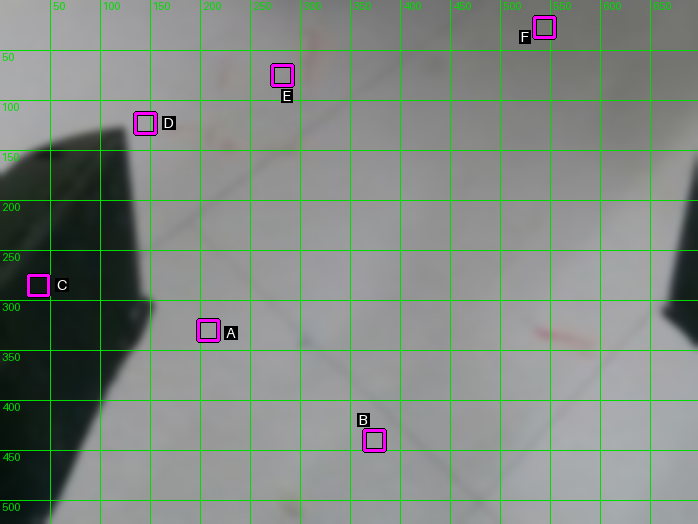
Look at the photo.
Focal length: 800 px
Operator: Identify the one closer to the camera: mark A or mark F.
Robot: Should be mark A.
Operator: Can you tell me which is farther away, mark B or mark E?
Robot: Mark E.
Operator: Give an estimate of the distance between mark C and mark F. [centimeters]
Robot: Around 18.0 cm, point to point.
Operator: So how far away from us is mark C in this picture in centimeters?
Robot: Close to 8.2 cm.
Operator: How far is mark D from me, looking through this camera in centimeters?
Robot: Close to 20.7 cm.
